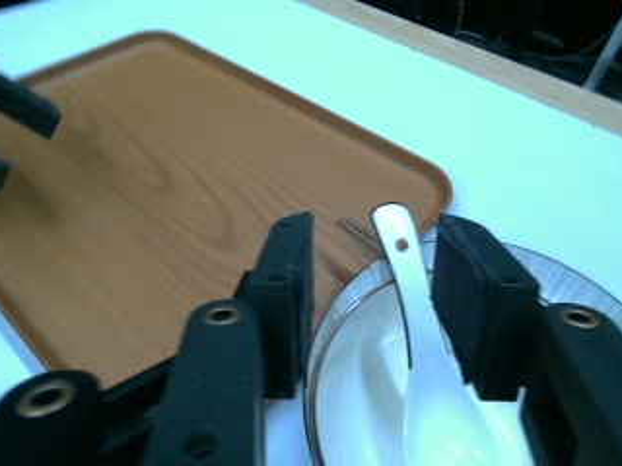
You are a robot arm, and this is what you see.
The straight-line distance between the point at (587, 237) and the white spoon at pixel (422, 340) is 18.3cm.
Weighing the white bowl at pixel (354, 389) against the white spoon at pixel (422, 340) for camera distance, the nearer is the white spoon.
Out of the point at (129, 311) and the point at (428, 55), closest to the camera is the point at (129, 311).
